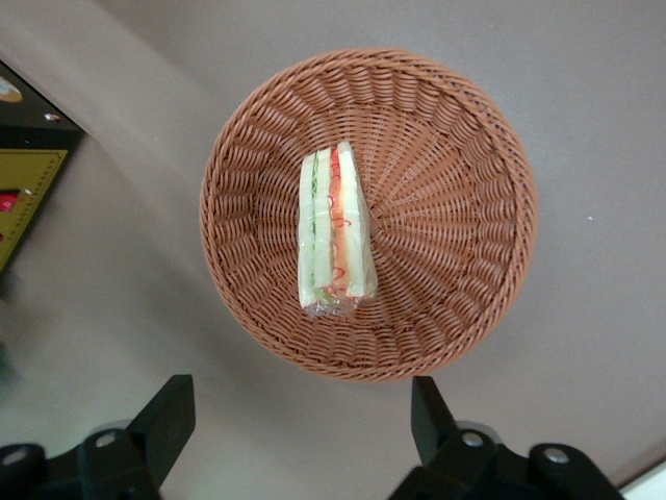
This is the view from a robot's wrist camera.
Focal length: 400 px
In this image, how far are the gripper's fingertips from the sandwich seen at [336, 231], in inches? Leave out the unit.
6.7
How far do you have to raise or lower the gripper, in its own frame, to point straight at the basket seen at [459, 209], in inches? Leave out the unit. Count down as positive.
-2.3
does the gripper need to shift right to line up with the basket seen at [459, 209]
yep
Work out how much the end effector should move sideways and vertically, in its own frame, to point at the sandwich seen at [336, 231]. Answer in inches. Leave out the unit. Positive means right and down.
[0.5, -1.8]
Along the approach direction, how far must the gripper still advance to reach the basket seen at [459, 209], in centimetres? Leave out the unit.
22.4
